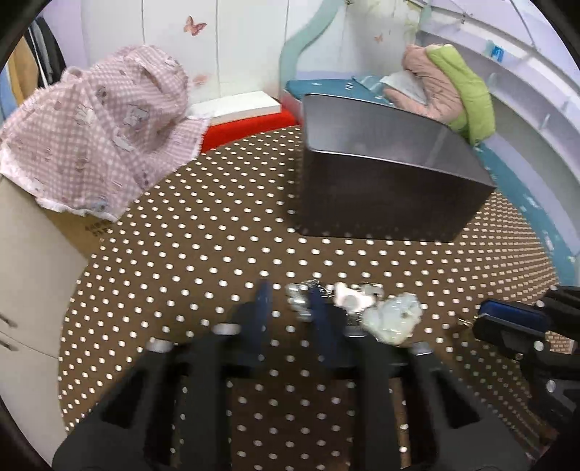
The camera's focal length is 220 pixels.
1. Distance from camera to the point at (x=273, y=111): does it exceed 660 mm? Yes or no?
yes
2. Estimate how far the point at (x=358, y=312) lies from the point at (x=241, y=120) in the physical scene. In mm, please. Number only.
1088
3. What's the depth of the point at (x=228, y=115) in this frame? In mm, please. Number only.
956
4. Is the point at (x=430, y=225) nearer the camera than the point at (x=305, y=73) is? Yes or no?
yes
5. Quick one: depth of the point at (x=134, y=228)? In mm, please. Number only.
152
